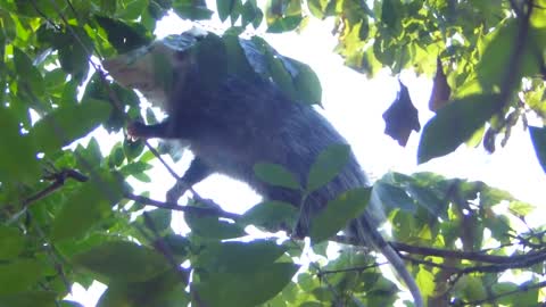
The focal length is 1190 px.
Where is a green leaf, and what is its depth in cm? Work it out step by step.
Location: (122, 262)
Opposite edges: (72, 259), (168, 265)
Size in pixels = sqrt((168 - 72)^2 + (265 - 259)^2) = 96 px
Actual size ≈ 9.0 cm
Distance from the camera = focal length * actual size / size in pixels = 1190 * 9.0 / 96 = 111.6 cm
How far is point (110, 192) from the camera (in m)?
1.08
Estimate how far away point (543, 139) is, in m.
1.05
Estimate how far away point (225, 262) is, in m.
1.14
